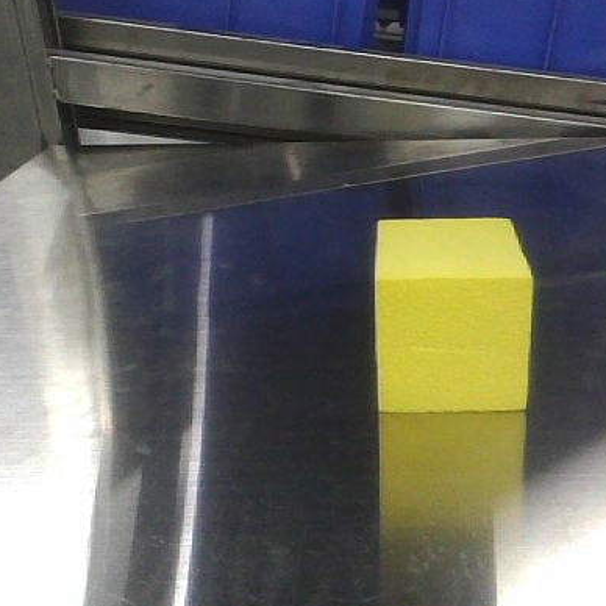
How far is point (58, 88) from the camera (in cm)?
66.0
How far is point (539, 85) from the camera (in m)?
0.705
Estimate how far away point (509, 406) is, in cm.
30.6
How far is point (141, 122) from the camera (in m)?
0.743
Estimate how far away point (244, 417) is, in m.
0.312
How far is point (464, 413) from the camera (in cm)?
30.7
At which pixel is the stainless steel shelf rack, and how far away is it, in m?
(10, 110), 0.658 m
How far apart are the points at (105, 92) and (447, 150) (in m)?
0.303
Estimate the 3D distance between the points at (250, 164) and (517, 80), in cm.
25.4
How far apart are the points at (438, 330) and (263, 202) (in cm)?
47.6
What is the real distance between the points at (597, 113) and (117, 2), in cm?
46.4
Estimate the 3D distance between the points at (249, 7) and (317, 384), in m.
0.506
